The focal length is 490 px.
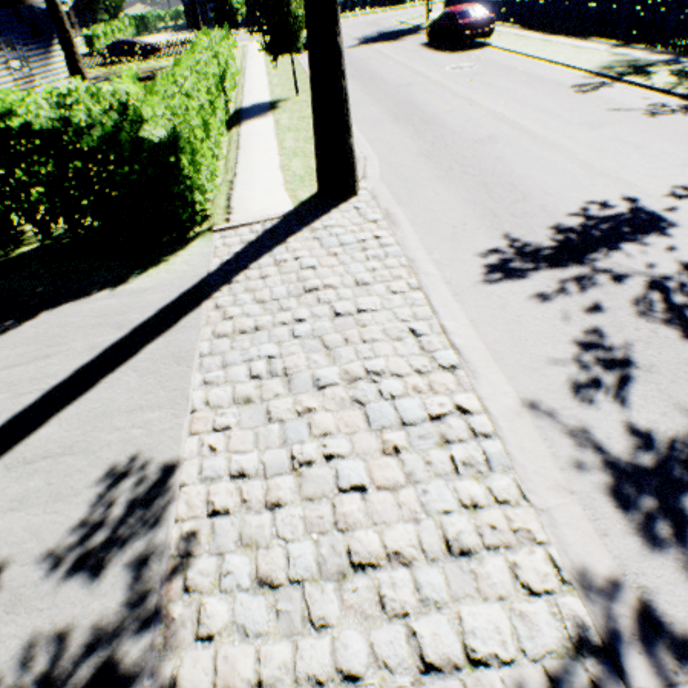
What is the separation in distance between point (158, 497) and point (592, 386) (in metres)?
4.63

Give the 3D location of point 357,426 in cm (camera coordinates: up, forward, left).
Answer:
(-84, 522, -11)

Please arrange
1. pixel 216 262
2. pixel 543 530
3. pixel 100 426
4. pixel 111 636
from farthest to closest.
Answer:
pixel 216 262 > pixel 100 426 > pixel 543 530 > pixel 111 636

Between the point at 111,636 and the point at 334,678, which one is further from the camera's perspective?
the point at 111,636

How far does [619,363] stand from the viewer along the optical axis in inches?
229

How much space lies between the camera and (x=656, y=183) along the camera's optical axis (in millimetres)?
9545

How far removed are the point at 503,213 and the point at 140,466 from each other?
7359 mm

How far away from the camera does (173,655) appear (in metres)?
3.68

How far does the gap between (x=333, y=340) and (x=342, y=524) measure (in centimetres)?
257

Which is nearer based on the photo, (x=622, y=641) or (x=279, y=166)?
(x=622, y=641)

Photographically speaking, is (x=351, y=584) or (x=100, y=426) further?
(x=100, y=426)

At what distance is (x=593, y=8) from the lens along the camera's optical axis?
70.9ft

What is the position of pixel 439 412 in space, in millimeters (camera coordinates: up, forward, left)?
(-703, 5344, -963)

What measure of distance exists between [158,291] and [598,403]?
20.9ft

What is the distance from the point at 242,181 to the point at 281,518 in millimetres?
9114

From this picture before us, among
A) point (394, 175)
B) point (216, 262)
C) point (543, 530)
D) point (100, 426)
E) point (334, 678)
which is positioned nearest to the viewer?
point (334, 678)

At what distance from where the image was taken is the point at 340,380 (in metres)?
5.79

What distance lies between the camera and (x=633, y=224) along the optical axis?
8358mm

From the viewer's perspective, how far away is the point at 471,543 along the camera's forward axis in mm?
4230

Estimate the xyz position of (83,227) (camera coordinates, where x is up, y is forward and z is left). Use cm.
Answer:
(221, 867, 494)

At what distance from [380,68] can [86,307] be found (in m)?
20.1

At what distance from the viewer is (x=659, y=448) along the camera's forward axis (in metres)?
4.91

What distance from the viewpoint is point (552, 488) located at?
4.62 meters
